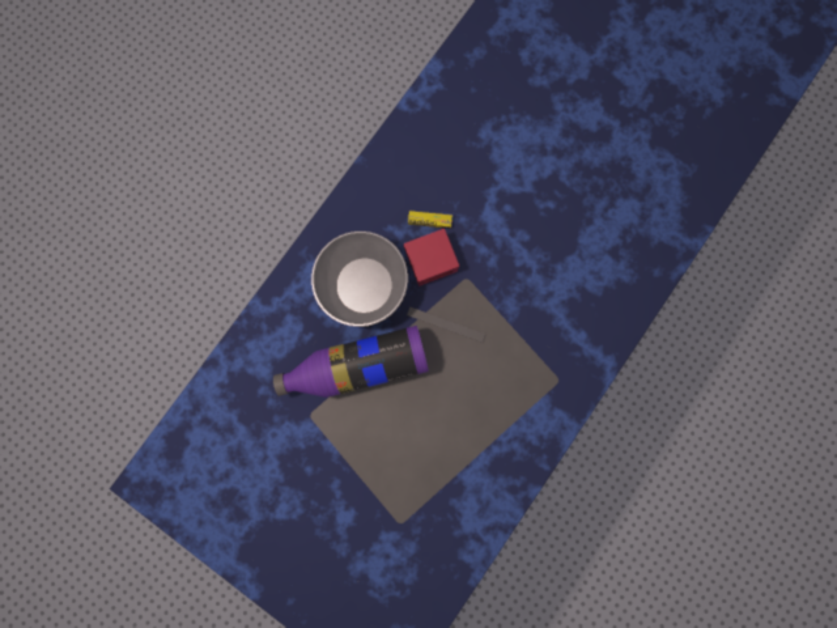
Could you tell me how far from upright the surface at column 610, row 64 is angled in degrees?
90

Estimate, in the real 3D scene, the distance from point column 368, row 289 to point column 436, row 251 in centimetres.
12

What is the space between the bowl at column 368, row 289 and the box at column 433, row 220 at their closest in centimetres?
6

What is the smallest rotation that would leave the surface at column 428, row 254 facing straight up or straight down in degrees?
0

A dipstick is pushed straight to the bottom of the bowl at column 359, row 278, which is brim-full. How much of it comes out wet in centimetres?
6

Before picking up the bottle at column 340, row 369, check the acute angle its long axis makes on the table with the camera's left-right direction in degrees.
14

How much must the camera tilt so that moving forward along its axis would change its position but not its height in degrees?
83

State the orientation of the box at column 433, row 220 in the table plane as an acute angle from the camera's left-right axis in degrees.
6

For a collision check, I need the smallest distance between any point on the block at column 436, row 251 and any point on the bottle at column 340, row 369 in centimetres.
6

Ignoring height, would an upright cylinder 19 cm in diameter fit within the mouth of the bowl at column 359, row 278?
No

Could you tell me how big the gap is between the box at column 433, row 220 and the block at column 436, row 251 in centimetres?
1

